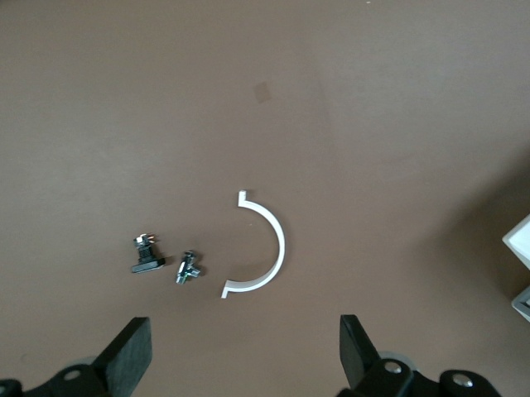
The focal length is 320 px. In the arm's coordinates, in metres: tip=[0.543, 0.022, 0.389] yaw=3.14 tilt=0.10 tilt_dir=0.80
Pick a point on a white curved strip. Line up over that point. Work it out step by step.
White curved strip: at (230, 285)
Where the gripper would land: (277, 202)
Gap right in the image ≈ -0.083 m
Gap up in the image ≈ -0.145 m
Image right, in the arm's axes = (cos(yaw), sin(yaw)) = (cos(3.14), sin(3.14)) = (-1.000, 0.002)
Image up, in the arm's axes = (-sin(yaw), cos(yaw)) = (-0.002, -1.000)
Move = gap right · image right + gap up · image up = -0.083 · (-1.000, 0.002) + (-0.145) · (-0.002, -1.000) = (0.083, 0.145) m
Target = tip + move = (0.543, 0.022) + (0.083, 0.145) = (0.626, 0.167) m
Distance to move = √(0.083² + 0.145²) = 0.167 m
Lined up before moving (within 0.02 m)? 0.167 ≥ 0.02, so no
